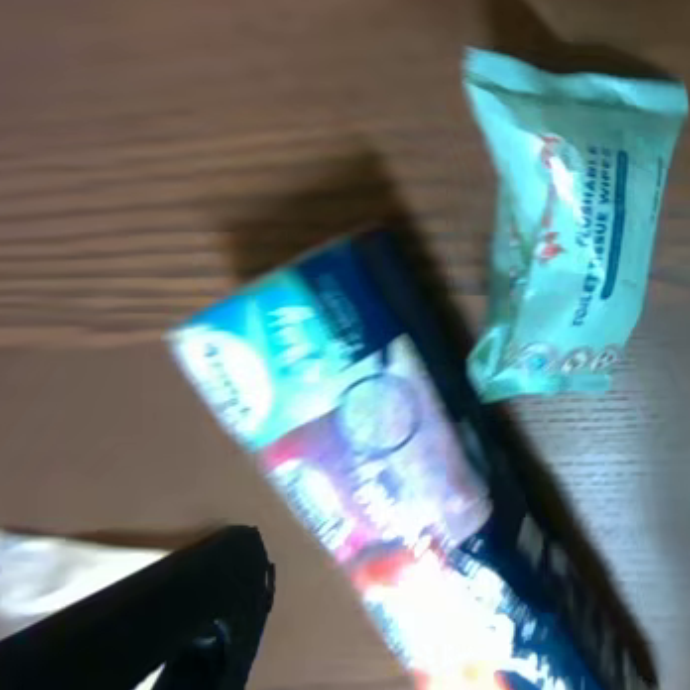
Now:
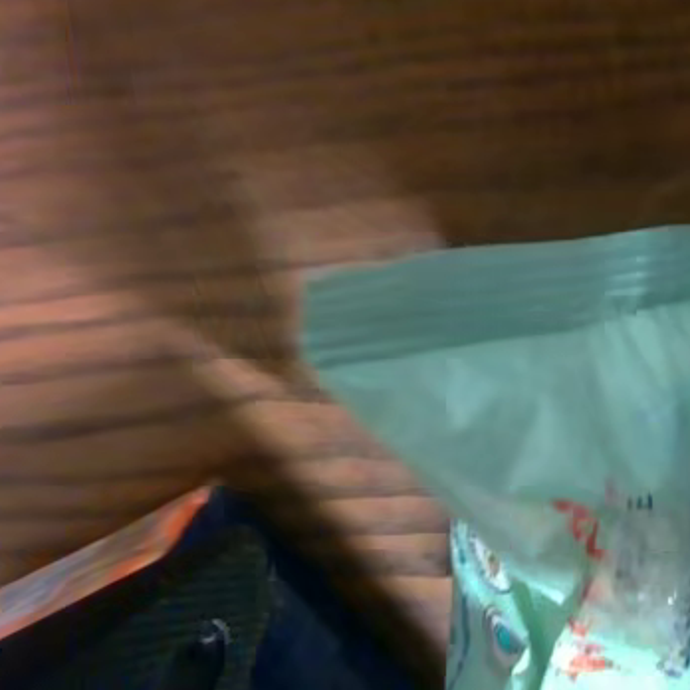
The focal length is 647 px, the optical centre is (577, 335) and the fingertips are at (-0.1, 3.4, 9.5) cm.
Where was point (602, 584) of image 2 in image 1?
[555, 186]
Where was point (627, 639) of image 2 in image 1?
[564, 224]
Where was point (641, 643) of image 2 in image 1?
[569, 225]
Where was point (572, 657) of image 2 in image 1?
[543, 247]
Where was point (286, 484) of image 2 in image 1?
[411, 232]
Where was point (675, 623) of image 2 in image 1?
[579, 206]
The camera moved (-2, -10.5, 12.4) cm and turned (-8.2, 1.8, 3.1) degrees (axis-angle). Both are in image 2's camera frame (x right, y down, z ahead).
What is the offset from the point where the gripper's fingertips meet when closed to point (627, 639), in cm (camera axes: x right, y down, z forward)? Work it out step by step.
In image 1: (564, 224)
Lens distortion: small
Corrected for the turn = (564, 224) rotated by (8.2, -1.8, -3.1) degrees = (534, 127)
Parallax in y = 127 - 639 = -512 px
Pixels from centre = 127 - 335 = -208 px
Depth = (focal length * move down - pixels from centre * move ahead) / parallax = (647 * (-10.5) - (-208) * 12.4) / (-512) = (-6793.5 - (-2579.2)) / (-512) = -4214.3 / (-512) = 8.2 cm
Right of the camera = (x - centre x) * depth / focal length = (627 - 577) * 8.2 / 647 = 0.6 cm
Down from the camera = (y - centre y) * depth / focal length = (639 - 335) * 8.2 / 647 = 3.9 cm
Offset = (right, down, depth) - fingertips = (0.6, 3.9, 8.2) - (-0.1, 3.4, 9.5) = (0.7, 0.5, -1.3) cm
If I closed now, would that point be between the fingertips? yes
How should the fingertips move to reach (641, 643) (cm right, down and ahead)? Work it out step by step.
In image 1: (569, 225)
Lens distortion: small
Corrected for the turn = (569, 225) rotated by (8.2, -1.8, -3.1) degrees = (539, 128)
Parallax in y = 128 - 643 = -515 px
Pixels from centre = 128 - 335 = -207 px
Depth = (focal length * move down - pixels from centre * move ahead) / parallax = (647 * (-10.5) - (-207) * 12.4) / (-515) = (-6793.5 - (-2566.8)) / (-515) = -4226.7 / (-515) = 8.2 cm
Right of the camera = (x - centre x) * depth / focal length = (641 - 577) * 8.2 / 647 = 0.8 cm
Down from the camera = (y - centre y) * depth / focal length = (643 - 335) * 8.2 / 647 = 3.9 cm
Offset = (right, down, depth) - fingertips = (0.8, 3.9, 8.2) - (-0.1, 3.4, 9.5) = (0.9, 0.5, -1.3) cm
If I closed now, would that point be between the fingertips? yes
